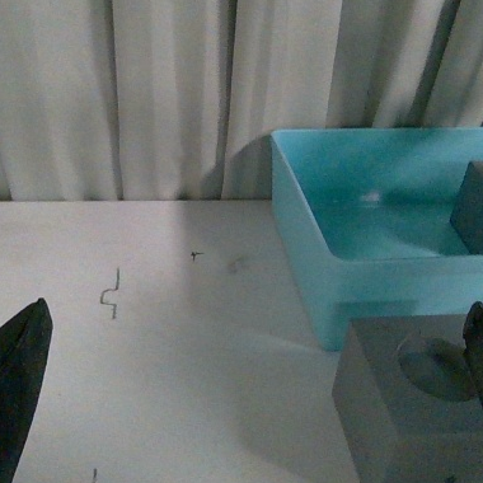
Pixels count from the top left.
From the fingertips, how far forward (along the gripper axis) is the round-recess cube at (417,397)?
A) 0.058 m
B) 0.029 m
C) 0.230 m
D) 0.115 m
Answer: D)
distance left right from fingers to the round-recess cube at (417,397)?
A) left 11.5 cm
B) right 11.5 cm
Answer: B)
